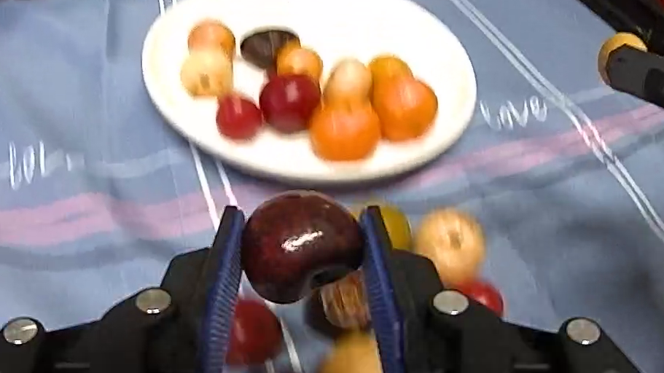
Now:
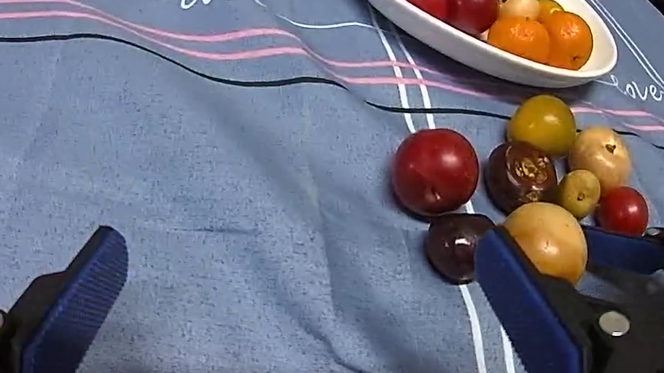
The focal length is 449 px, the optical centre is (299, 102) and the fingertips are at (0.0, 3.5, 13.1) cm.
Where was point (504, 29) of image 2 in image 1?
[324, 126]
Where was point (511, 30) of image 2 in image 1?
[330, 127]
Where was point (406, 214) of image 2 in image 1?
[227, 371]
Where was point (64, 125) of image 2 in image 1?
out of view
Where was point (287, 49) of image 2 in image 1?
[98, 219]
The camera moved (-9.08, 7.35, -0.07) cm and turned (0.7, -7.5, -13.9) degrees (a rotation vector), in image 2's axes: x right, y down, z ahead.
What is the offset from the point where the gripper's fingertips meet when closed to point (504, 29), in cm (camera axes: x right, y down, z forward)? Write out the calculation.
Same point in image 1: (324, 126)
Lens distortion: too large to triangulate
Estimated depth ≈ 27.1 cm
Right of the camera ≈ 13.5 cm
Down from the camera ≈ -4.8 cm
Offset = (right, down, depth) - fingertips = (13.5, -4.8, 27.1) - (0.0, 3.5, 13.1) = (13.5, -8.3, 14.0) cm
Is that point where the fingertips would close? no
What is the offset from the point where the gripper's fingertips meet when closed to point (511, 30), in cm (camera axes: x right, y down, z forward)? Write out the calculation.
Same point in image 1: (330, 127)
Lens distortion: too large to triangulate
Estimated depth ≈ 26.8 cm
Right of the camera ≈ 13.9 cm
Down from the camera ≈ -4.8 cm
Offset = (right, down, depth) - fingertips = (13.9, -4.8, 26.8) - (0.0, 3.5, 13.1) = (13.9, -8.3, 13.7) cm
Is that point where the fingertips would close? no
